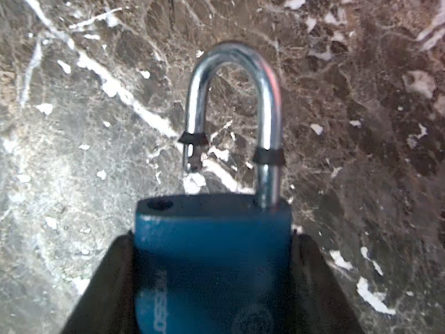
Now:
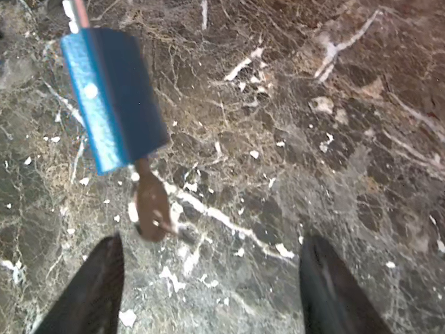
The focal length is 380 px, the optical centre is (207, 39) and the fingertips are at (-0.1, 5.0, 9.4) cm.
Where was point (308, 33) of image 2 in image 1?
out of view
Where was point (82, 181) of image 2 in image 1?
[40, 108]
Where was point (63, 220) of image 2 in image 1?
[9, 160]
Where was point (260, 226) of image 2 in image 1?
[313, 225]
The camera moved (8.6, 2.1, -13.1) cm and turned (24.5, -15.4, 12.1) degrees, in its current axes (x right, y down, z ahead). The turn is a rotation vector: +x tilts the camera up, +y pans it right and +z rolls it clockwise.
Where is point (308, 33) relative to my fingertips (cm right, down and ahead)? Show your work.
Match in image 1: out of view, so can't triangulate
Depth ≈ 30.4 cm
Right of the camera = (x - centre x) * depth / focal length = (308 - 207) * 30.4 / 380 = 8.1 cm
Down from the camera = (y - centre y) * depth / focal length = (33 - 39) * 30.4 / 380 = -0.5 cm
From the fingertips = (right, down, depth) - fingertips = (8.1, -0.5, 30.4) - (-0.1, 5.0, 9.4) = (8.2, -5.5, 21.0) cm
Would closing now pinch that exact spot? no
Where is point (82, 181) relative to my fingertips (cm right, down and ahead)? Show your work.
Match in image 1: (40, 108)
Lens distortion: small
Without the rotation = (40, 108) rotated by (-24.5, 15.4, -12.1) degrees = (169, 318)
Shift in y = 318 - 181 = 137 px
Pixels from centre = 318 - 39 = 279 px
Depth = (focal length * move down - pixels from centre * move ahead) / shift = (380 * 2.1 - 279 * (-13.1)) / 137 = (798 - (-3654.9)) / 137 = 4452.9 / 137 = 32.5 cm
Right of the camera ≈ -10.8 cm
Down from the camera ≈ 11.4 cm
From the fingertips = (right, down, depth) - fingertips = (-10.8, 11.4, 32.5) - (-0.1, 5.0, 9.4) = (-10.7, 6.4, 23.1) cm
Would closing now pinch that exact spot? no
